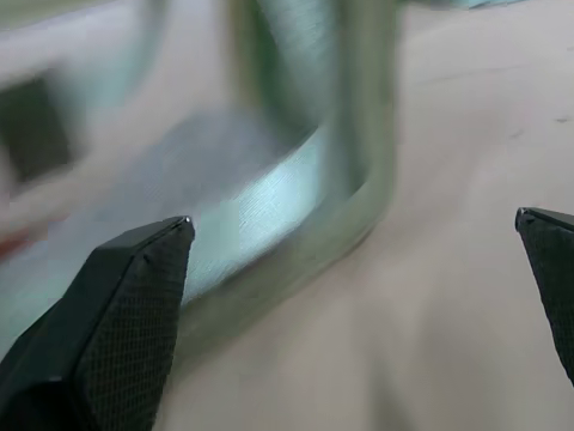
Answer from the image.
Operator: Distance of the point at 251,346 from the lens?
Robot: 17.9 centimeters
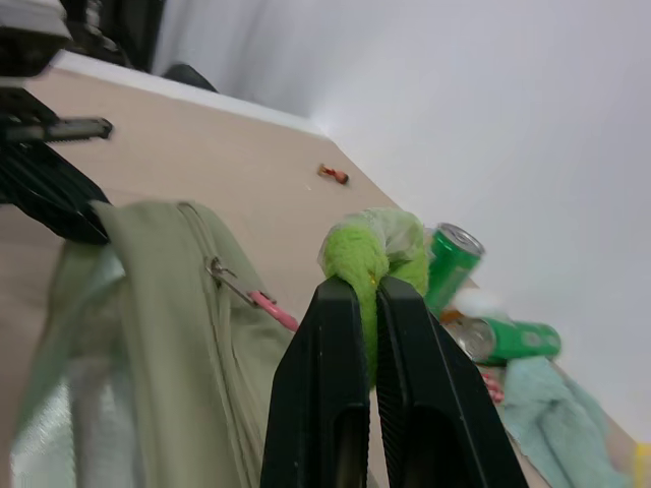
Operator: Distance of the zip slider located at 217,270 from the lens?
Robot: 20.7 centimeters
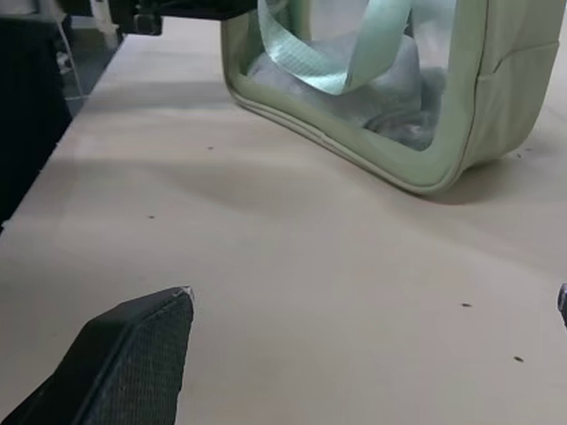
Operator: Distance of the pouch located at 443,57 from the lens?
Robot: 28.6 centimeters
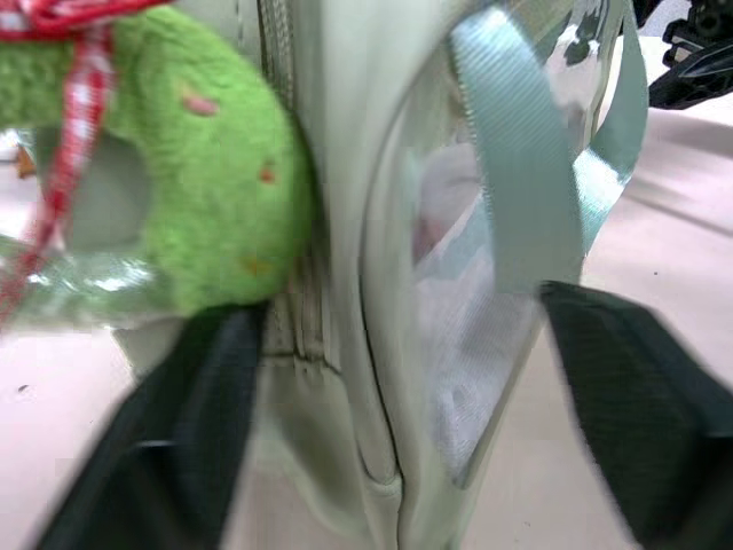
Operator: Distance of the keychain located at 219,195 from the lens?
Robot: 7.3 centimeters
